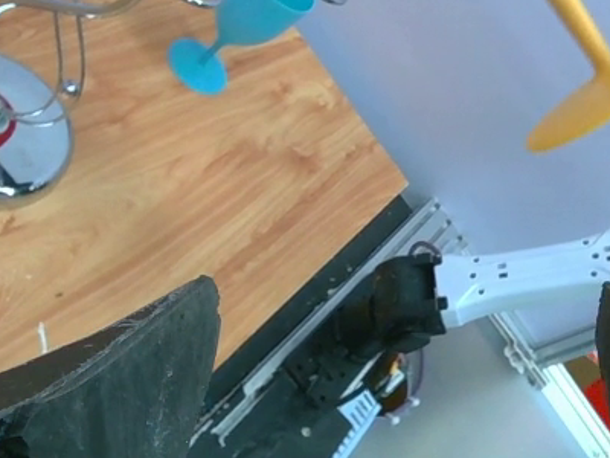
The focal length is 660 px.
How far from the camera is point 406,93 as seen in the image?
0.932 meters

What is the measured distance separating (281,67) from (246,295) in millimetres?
337

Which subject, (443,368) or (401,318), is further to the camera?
(443,368)

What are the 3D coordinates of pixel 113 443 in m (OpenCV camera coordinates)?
(-0.027, 0.031, 0.103)

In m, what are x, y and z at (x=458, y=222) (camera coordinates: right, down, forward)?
(0.233, -0.010, 0.978)

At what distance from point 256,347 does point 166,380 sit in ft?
1.847

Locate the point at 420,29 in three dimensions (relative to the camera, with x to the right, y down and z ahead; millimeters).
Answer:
(157, -270, 878)

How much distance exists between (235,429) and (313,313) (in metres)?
0.166

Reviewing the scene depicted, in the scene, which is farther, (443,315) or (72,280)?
(443,315)

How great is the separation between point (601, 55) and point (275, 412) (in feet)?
1.715

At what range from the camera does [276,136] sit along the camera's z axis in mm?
823

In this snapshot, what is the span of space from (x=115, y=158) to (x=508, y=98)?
498mm

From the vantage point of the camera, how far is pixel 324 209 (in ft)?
2.693

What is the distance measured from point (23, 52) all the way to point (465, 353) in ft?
2.038

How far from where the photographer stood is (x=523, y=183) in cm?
89.3

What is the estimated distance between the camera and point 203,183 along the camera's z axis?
72.1cm

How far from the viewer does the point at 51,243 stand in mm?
594

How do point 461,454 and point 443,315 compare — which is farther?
point 461,454

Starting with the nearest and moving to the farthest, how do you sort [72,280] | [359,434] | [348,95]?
[72,280] < [359,434] < [348,95]

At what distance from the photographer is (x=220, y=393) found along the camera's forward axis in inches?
24.93

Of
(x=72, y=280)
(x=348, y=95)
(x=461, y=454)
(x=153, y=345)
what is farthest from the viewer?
(x=348, y=95)

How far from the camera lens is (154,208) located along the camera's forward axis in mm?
671

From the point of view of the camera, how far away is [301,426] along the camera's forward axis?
2.182 ft
